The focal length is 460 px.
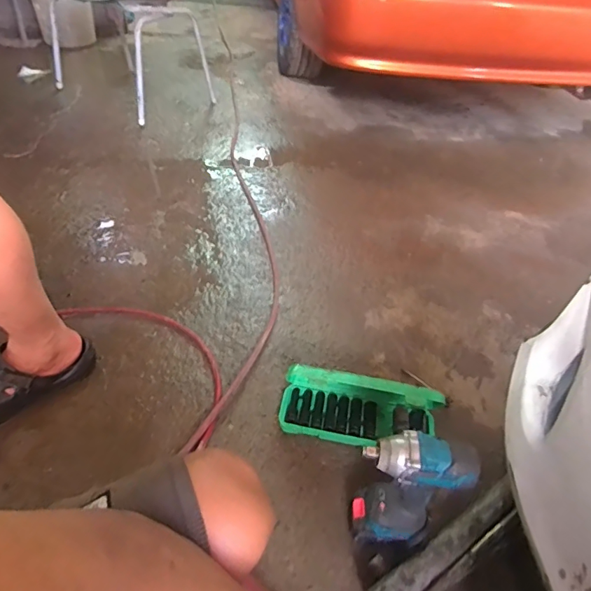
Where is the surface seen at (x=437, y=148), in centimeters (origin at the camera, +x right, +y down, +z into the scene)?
(57.2, -59.2, 184.8)

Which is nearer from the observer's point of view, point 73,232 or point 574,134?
point 73,232

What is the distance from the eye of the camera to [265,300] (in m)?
1.115

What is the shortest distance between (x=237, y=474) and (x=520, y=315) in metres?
0.999

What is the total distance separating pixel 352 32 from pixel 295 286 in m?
1.092

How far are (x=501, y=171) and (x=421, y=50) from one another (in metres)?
0.541

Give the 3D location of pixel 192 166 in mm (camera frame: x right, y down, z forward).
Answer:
(-358, -448, 1587)

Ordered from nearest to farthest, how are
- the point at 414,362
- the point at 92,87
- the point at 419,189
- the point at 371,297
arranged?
1. the point at 414,362
2. the point at 371,297
3. the point at 419,189
4. the point at 92,87

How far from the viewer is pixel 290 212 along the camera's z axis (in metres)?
1.403

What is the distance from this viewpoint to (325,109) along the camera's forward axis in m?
2.144

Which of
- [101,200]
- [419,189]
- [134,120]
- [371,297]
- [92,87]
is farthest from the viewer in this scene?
[92,87]

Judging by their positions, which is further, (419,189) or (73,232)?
(419,189)

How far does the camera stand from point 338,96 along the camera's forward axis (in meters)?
2.270

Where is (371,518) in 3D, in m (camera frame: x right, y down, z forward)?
(0.116, 0.339, 0.697)

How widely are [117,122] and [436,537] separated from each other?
1750 millimetres

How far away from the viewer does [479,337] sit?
1085 mm

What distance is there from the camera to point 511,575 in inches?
27.88

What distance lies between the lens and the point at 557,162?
6.261ft

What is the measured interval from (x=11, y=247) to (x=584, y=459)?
718mm

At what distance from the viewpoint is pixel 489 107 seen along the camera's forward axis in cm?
220.6

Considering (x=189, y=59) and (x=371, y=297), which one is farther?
(x=189, y=59)

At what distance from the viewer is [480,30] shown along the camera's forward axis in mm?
1609

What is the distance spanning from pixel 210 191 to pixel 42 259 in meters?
0.542
